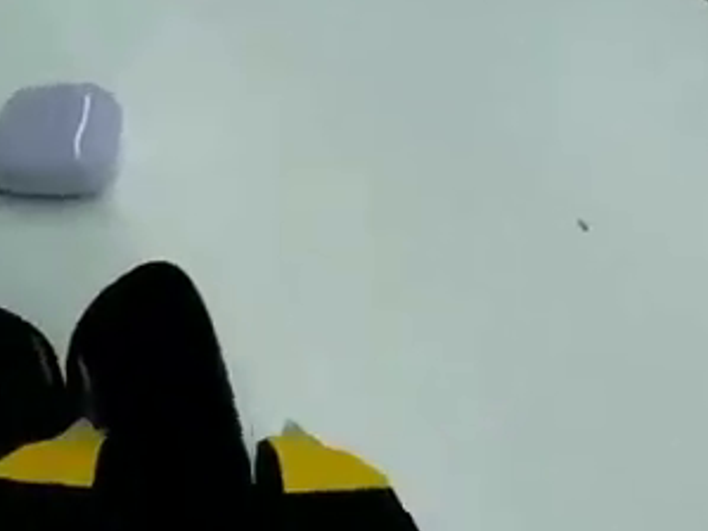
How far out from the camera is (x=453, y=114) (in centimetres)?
22.4

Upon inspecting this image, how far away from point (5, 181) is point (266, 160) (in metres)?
0.098

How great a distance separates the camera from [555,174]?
0.724 ft

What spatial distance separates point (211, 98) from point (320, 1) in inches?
4.22

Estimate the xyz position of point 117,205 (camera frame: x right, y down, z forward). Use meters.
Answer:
(-0.083, -0.021, 0.161)

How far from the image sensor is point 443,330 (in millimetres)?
167

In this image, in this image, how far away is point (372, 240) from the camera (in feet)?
0.585

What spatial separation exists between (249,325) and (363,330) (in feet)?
0.119

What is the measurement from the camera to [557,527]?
14.1cm

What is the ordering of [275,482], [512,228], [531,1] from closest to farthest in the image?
1. [275,482]
2. [512,228]
3. [531,1]

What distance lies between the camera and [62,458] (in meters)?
0.080

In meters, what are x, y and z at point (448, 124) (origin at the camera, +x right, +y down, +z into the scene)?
(0.046, -0.062, 0.220)

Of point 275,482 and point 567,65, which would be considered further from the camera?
point 567,65

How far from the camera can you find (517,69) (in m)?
0.260

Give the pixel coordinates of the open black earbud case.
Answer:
[48,420]

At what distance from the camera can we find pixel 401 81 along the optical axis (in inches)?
9.03

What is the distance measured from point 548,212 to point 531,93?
8.1 centimetres

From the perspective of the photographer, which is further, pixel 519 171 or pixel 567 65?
pixel 567 65
